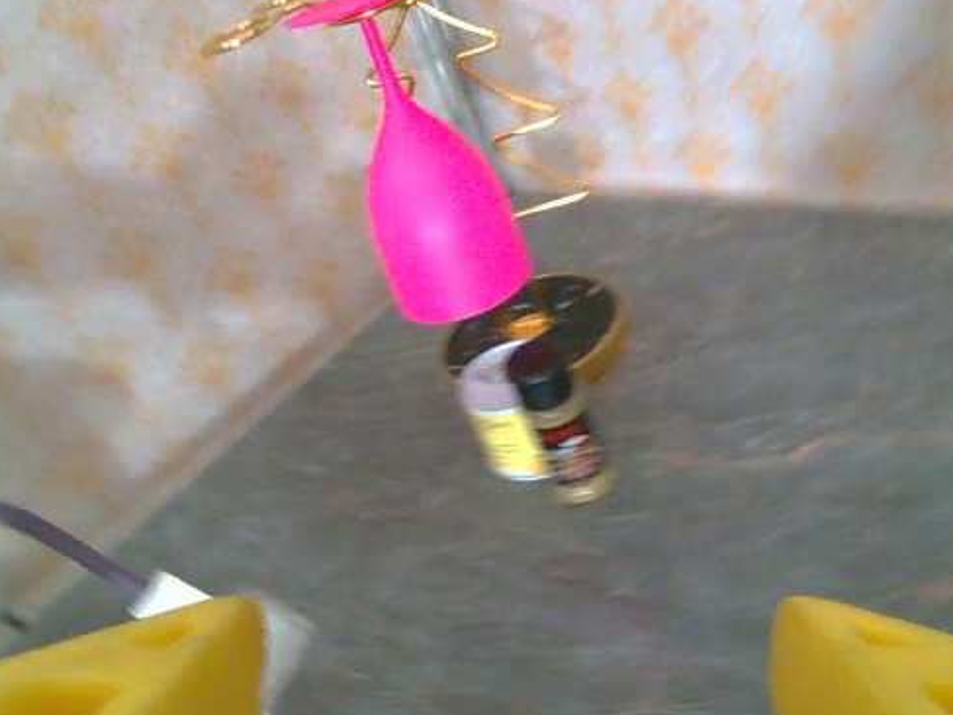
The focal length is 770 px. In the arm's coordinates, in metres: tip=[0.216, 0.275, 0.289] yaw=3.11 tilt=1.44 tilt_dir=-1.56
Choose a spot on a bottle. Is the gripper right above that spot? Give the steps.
Bottle: at (556, 400)
Spot straight below the gripper: below the picture
Gap right in the picture ≈ -0.040 m
Gap up in the picture ≈ 0.289 m
Picture right, in the arm's axes = (cos(yaw), sin(yaw)) = (cos(3.11), sin(3.11)) = (-1.000, 0.032)
Picture up, in the arm's axes = (-sin(yaw), cos(yaw)) = (-0.032, -1.000)
Move = gap right · picture right + gap up · picture up = -0.040 · (-1.000, 0.032) + 0.289 · (-0.032, -1.000) = (0.031, -0.290) m
Goal = tip + move = (0.216, 0.275) + (0.031, -0.290) = (0.247, -0.015) m
Distance to move = √(0.031² + (-0.290)²) = 0.292 m
Lined up (within 0.02 m)? 0.292 ≥ 0.02, so no
